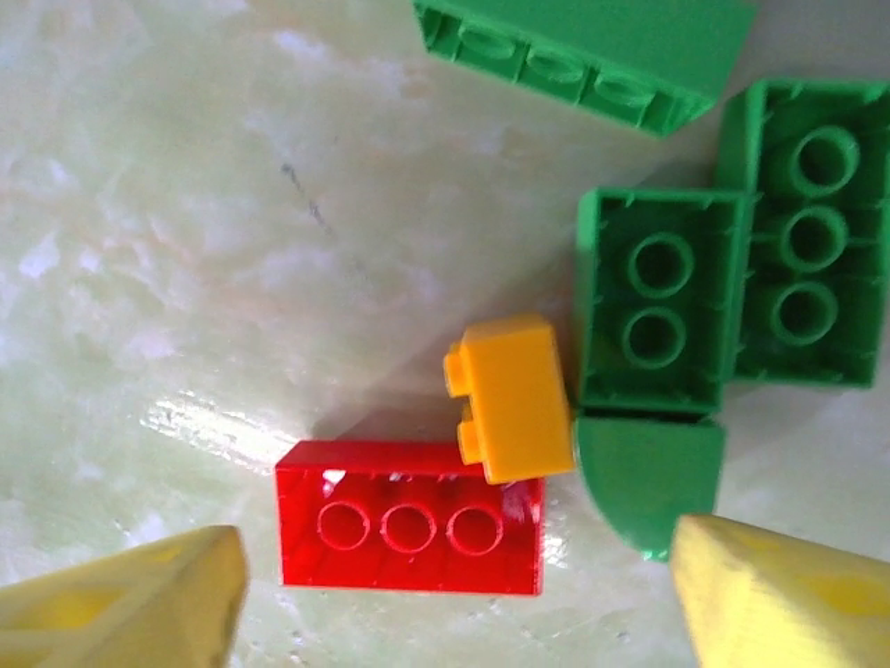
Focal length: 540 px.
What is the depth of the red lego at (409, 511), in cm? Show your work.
Real size: about 3.6 cm
Edge pixels: (406, 591), (412, 441)
Size in pixels = sqrt((412 - 406)^2 + (591 - 441)^2) = 150 px
Distance = focal length * real size / size in pixels = 540 * 3.6 / 150 = 13.0 cm
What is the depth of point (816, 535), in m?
0.145
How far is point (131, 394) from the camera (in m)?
0.153
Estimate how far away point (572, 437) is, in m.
0.116
